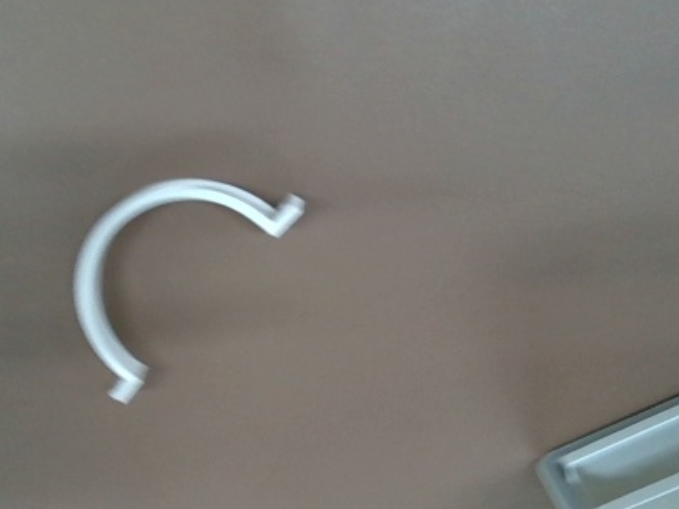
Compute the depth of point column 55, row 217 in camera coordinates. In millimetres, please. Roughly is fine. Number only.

433

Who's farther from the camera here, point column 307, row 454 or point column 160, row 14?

point column 307, row 454

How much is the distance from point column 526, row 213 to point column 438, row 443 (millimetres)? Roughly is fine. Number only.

192

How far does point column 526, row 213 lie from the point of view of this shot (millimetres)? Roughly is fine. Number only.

463

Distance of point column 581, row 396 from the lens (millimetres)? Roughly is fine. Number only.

513

